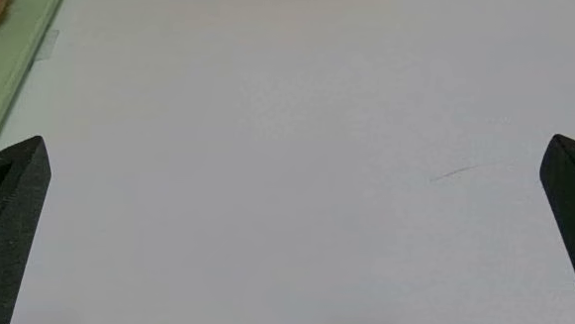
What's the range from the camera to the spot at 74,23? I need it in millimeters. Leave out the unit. 361
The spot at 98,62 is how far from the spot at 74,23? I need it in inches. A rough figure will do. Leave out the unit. 2
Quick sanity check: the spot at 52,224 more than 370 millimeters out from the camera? no
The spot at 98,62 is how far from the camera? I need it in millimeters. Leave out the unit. 330
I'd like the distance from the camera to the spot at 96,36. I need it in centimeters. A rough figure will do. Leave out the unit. 35
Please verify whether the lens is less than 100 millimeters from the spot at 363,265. no
